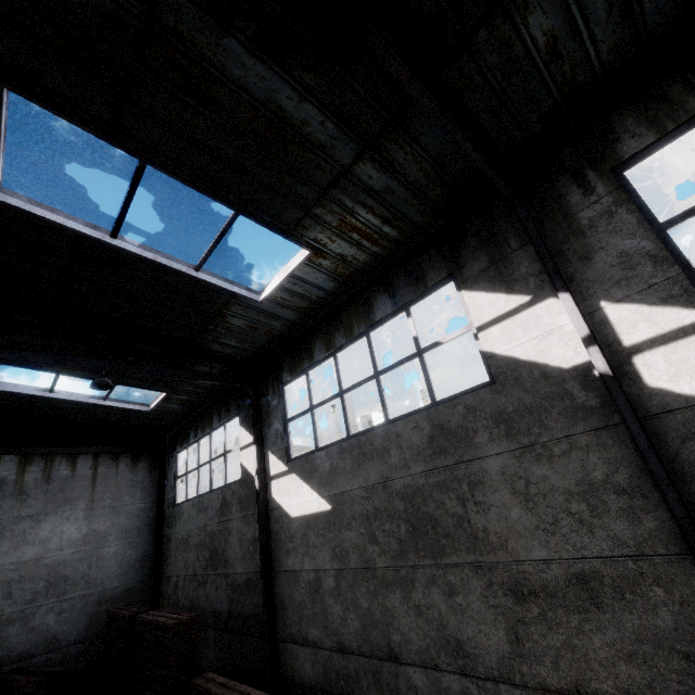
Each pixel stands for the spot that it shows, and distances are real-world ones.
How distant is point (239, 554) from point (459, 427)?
7.62 meters

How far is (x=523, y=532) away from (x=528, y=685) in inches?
68.3

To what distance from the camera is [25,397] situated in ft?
36.1

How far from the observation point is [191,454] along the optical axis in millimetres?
32781

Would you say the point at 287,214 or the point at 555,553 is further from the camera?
the point at 287,214

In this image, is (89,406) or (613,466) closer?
(613,466)

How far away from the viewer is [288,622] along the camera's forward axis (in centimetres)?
760

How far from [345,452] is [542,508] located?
3750mm

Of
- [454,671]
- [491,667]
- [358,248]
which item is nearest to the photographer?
[491,667]

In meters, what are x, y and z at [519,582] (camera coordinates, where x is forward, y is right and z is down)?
(4.51, 2.23, 3.05)

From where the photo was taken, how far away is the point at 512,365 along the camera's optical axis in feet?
16.6

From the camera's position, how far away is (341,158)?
202 inches

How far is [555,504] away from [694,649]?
1.57m

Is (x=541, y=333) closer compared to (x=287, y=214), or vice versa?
(x=541, y=333)

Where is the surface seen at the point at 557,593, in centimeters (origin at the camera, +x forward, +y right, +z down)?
(420, 254, 297)

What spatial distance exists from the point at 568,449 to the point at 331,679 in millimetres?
6149

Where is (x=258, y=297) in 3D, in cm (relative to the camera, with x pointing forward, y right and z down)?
(784, -200, -114)

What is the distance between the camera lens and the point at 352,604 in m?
6.42

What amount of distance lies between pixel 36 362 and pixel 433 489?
801 cm

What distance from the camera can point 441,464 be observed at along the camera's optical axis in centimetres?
561

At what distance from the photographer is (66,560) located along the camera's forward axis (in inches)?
468

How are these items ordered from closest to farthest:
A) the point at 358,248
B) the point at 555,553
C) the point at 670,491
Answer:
the point at 670,491
the point at 555,553
the point at 358,248

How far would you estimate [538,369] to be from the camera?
189 inches
